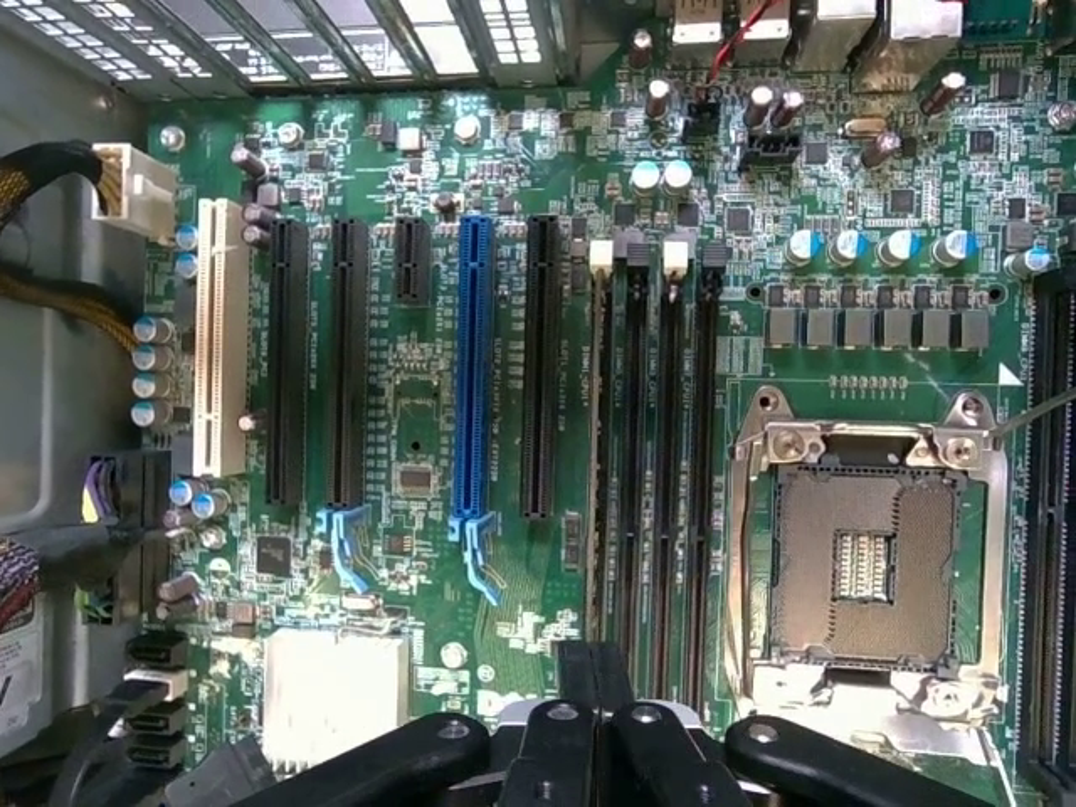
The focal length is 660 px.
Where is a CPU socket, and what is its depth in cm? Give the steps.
Pixel: (866, 547)
Edges: (725, 571), (1004, 578)
Span in pixels = √((1004 − 725)² + (578 − 571)²) = 279 px
Real span ≈ 7.8 cm
Distance = focal length × real span ÷ span in pixels = 660 × 7.8 ÷ 279 = 18.5 cm
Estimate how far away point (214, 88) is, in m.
0.212
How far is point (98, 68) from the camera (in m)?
0.199
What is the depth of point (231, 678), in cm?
21.9
